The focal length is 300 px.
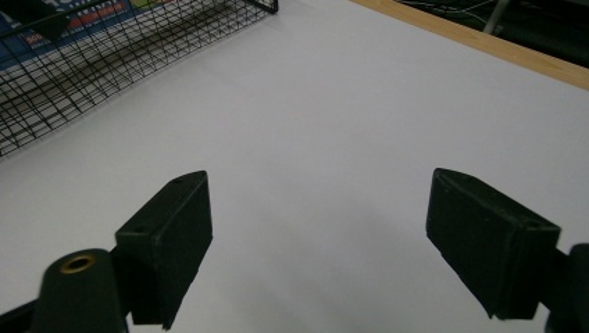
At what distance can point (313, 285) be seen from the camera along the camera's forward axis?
0.18m

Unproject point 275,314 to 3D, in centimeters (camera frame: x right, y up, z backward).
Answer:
(-1.0, -8.5, -17.2)

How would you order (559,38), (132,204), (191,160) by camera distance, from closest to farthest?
(132,204)
(191,160)
(559,38)

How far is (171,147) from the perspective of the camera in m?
0.24

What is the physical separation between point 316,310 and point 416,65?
9.87 inches

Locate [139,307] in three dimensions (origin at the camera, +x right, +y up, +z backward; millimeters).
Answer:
(-34, -32, -67)

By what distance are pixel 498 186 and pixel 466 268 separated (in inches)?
6.84

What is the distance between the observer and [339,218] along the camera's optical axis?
207 mm

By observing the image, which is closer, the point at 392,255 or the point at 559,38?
the point at 392,255

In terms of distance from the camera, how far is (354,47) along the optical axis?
1.058 feet

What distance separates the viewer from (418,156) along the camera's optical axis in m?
0.24

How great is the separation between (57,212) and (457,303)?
0.881 feet

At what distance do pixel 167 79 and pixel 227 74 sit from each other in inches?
2.30

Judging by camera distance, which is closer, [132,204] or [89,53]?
[132,204]

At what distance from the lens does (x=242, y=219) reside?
0.679ft

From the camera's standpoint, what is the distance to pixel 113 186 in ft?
0.73

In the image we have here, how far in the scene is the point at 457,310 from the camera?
17.2 centimetres
